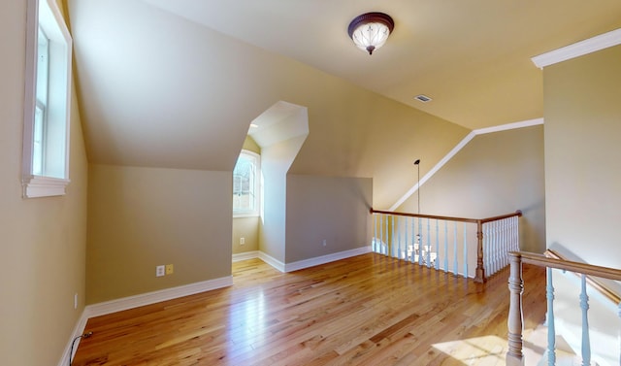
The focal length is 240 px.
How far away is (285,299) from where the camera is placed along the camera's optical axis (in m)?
2.90

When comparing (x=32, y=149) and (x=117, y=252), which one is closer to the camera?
(x=32, y=149)

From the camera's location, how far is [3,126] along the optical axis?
0.92m

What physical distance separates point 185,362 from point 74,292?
1.18m

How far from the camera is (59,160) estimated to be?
1.66 metres

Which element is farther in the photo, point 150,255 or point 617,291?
point 150,255

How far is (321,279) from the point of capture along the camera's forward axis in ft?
11.6

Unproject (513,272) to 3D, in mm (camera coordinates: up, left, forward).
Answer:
(-579, -1319, 1586)

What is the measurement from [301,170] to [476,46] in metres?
2.59

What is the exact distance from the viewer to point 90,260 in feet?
8.34

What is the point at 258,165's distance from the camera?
464 centimetres

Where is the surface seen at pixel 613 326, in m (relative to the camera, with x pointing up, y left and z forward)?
(-1.17, -2.48, 2.00)

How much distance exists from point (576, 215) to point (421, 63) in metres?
2.08

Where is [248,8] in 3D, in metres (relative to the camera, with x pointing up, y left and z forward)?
(1.27, 0.45, 1.77)

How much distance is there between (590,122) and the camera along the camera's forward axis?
2244mm

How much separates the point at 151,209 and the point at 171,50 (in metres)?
1.76

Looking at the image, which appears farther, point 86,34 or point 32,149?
point 86,34

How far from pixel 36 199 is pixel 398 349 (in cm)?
261

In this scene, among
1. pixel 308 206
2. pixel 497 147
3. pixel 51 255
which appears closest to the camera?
pixel 51 255

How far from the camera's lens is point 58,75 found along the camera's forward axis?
5.47ft

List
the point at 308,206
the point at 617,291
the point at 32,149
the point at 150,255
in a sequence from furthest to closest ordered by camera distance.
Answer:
the point at 308,206 > the point at 150,255 > the point at 617,291 > the point at 32,149

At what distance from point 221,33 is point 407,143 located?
3695 millimetres

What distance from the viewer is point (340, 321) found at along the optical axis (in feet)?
7.98
